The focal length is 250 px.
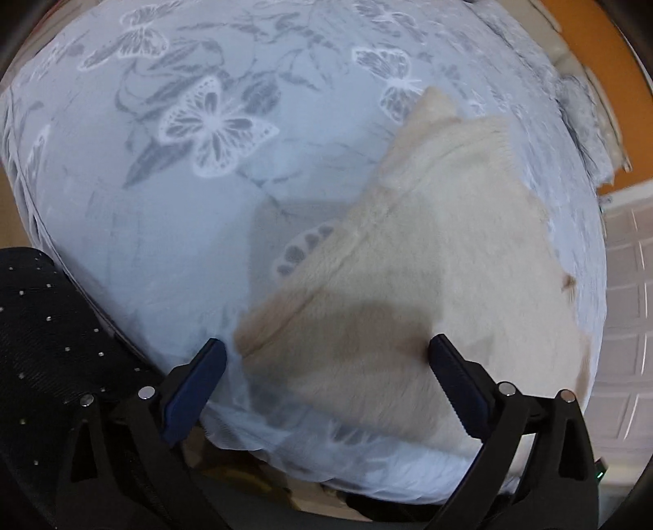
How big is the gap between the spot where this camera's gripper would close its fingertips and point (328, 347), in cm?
1.3

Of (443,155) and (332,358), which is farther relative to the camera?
(443,155)

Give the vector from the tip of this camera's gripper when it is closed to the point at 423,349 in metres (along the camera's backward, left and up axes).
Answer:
(-0.003, -0.057, -0.014)

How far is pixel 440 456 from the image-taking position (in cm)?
14.1

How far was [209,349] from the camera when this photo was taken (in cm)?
9.2

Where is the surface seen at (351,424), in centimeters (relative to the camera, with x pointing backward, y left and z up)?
(-12.0, -1.4, -8.9)

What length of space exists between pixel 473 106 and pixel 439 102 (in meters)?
0.091

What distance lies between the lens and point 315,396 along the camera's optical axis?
4.54 inches

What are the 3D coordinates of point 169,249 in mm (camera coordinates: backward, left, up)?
(-100, 72, 7)

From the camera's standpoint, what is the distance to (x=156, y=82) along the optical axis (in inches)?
3.90

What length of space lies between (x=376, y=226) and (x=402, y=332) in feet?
0.197

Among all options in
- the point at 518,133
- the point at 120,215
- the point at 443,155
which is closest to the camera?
the point at 120,215

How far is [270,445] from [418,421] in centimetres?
9.2

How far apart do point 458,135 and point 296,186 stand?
5.93 inches

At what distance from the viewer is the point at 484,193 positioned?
0.563ft

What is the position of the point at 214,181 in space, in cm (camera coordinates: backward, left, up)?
(-11.0, 5.5, 4.1)

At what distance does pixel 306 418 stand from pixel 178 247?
0.106 m

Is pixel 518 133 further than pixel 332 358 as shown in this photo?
Yes

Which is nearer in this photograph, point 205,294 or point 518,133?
point 205,294

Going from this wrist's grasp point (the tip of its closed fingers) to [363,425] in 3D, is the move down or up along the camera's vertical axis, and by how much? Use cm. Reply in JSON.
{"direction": "down", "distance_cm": 5.6}

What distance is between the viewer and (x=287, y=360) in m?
0.113

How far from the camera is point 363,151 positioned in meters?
0.142

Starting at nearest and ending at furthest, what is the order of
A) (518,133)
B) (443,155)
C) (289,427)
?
(289,427) < (443,155) < (518,133)

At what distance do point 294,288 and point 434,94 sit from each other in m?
0.218

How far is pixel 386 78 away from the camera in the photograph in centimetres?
16.4

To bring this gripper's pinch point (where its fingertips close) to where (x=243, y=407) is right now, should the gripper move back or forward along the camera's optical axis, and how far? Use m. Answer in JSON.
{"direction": "back", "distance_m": 0.025}

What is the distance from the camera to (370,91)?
0.506 feet
